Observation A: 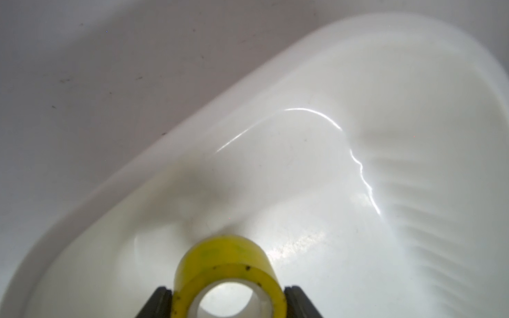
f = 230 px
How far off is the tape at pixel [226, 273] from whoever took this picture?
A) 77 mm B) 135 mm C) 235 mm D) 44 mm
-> A
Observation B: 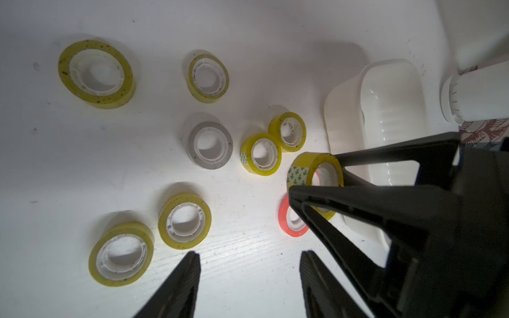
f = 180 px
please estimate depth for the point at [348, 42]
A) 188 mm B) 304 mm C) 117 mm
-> B
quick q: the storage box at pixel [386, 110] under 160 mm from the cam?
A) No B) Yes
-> A
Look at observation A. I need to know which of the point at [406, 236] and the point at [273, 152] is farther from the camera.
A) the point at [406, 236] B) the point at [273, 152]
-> A
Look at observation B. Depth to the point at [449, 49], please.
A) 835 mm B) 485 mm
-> B
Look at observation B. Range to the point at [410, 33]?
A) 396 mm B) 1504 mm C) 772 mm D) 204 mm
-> A
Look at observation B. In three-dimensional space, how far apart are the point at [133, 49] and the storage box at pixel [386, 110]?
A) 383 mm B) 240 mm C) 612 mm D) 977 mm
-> A
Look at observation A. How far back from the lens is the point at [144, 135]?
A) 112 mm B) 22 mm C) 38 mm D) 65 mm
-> A
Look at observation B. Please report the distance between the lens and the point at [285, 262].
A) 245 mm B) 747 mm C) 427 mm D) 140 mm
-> A
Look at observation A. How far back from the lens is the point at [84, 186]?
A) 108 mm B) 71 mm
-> A
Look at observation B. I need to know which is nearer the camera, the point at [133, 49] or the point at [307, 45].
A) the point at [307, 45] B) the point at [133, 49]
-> B
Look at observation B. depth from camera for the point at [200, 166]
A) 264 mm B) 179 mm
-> B
